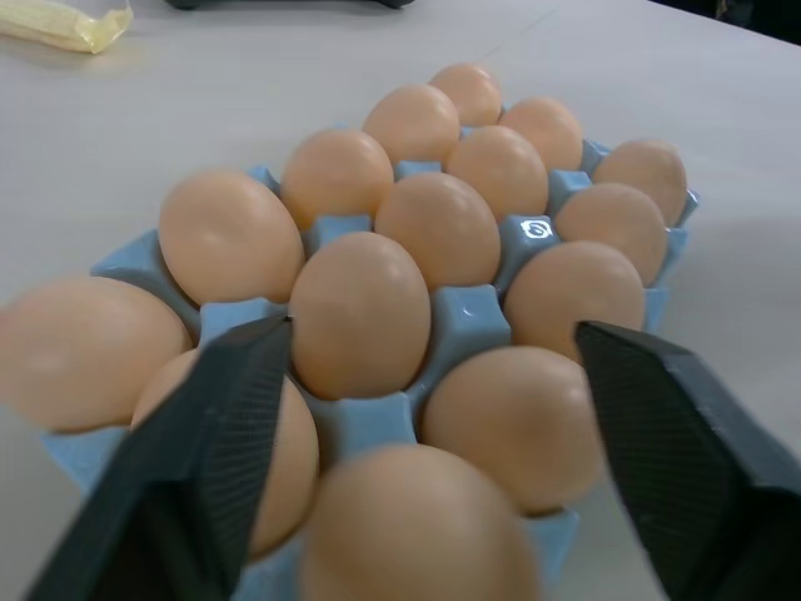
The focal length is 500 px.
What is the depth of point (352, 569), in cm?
8.2
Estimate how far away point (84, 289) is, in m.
0.118
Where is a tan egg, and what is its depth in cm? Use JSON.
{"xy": [84, 341], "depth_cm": 10.9}
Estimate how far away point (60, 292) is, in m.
0.116
